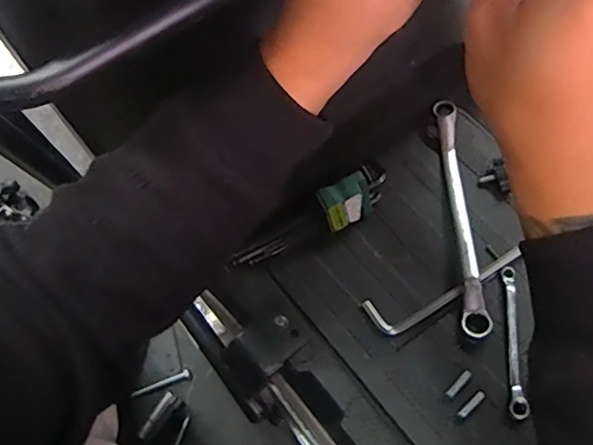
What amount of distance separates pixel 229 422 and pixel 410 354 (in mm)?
413

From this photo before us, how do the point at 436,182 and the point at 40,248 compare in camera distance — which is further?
the point at 436,182

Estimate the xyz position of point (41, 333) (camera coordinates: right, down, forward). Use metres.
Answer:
(-0.141, 0.062, 0.312)

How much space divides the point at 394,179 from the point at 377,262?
9.6 cm

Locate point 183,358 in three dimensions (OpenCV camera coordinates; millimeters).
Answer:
(-180, 215, 896)

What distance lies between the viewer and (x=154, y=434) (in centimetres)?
83.1

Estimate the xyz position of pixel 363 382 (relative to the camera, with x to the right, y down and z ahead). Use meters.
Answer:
(0.062, 0.149, 0.527)

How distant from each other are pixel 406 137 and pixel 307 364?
27.0 cm

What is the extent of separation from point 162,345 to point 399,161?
1.662 ft

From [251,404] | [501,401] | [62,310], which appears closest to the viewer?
[62,310]

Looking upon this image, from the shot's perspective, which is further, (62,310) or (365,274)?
(365,274)

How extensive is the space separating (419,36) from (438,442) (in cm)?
36.9

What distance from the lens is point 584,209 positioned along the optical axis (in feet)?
0.80

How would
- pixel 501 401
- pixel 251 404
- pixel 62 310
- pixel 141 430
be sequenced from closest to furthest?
pixel 62 310 → pixel 501 401 → pixel 251 404 → pixel 141 430

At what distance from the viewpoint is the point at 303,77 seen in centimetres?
29.5

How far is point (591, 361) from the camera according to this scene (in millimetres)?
239

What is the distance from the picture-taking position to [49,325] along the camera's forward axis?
12.42 inches

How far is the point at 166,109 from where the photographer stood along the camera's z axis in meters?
0.33

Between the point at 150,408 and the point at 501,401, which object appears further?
the point at 150,408

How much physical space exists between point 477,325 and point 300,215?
199mm

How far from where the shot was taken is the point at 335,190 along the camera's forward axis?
0.56m

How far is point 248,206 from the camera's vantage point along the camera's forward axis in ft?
1.13

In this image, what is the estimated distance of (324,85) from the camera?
304 mm
